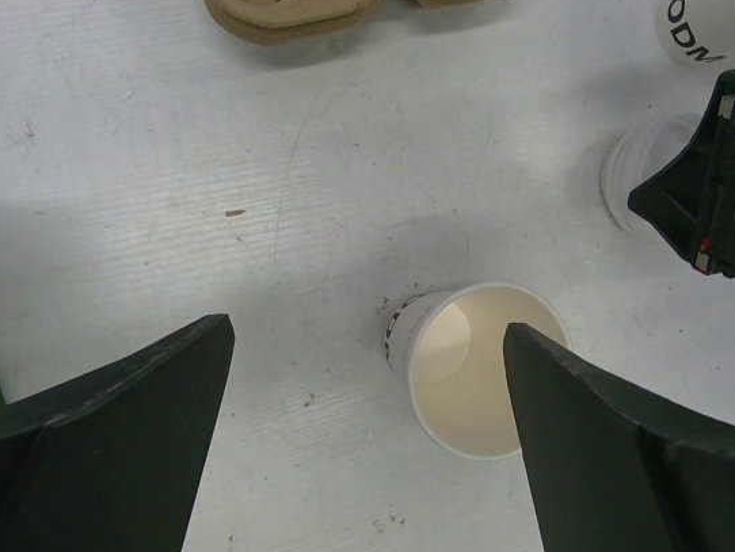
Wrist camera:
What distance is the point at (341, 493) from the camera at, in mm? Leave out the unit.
359

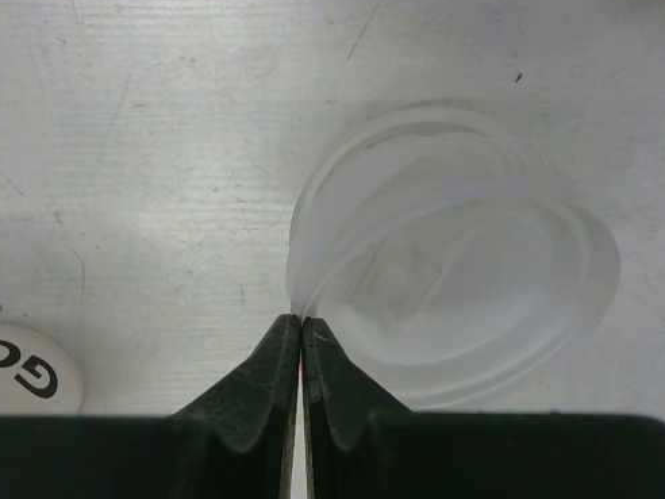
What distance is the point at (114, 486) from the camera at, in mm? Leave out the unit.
30

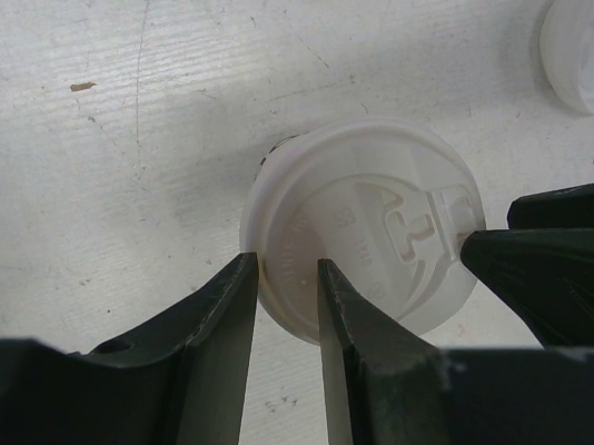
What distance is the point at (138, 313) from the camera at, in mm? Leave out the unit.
265

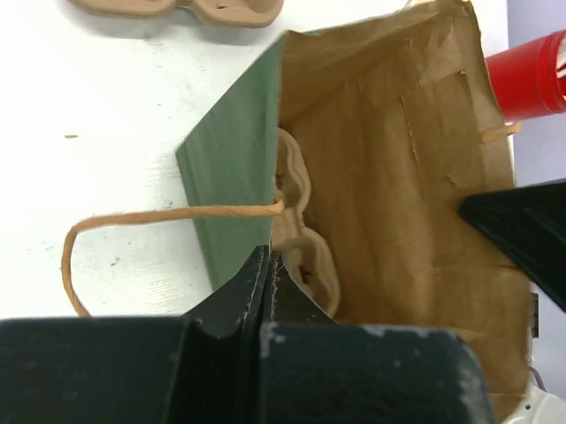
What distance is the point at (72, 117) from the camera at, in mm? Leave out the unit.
333

